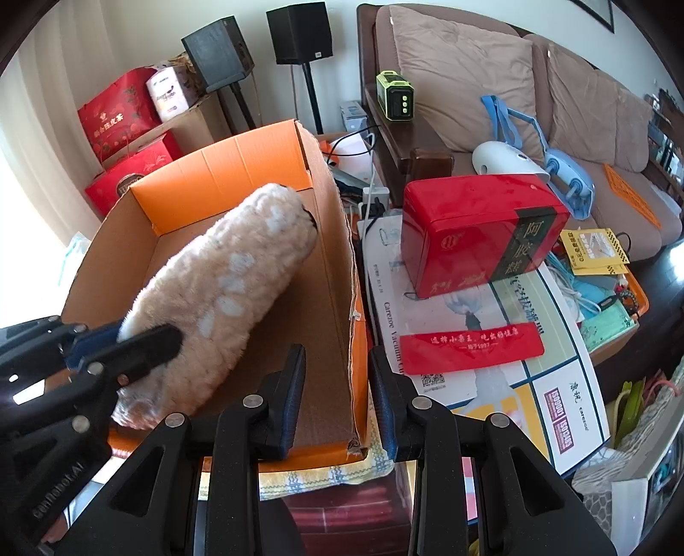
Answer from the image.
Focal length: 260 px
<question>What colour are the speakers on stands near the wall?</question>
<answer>Black or dark grey.</answer>
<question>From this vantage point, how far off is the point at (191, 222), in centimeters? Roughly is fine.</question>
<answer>It's 31 centimeters away.</answer>
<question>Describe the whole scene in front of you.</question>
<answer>I'm looking into a busy living room, with black gripper jaws in the foreground and a fluffy, pale item over an open box. To the right are a shiny packet and a boxy container lying on printed sheets, with more odds and ends beside them. Behind are a cushioned sofa, two speakers on stands, a pale curtain and some stacked packages.</answer>
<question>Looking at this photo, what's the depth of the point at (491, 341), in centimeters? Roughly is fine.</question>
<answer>About 25 centimeters from the camera.</answer>
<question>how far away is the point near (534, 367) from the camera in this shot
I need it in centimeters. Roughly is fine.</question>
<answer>Looks like 23 centimeters.</answer>
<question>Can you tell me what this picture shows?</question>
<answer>It shows black gripper jaws in a cluttered living room, with a fluffy object held above an open cardboard box and a sofa in the background.</answer>
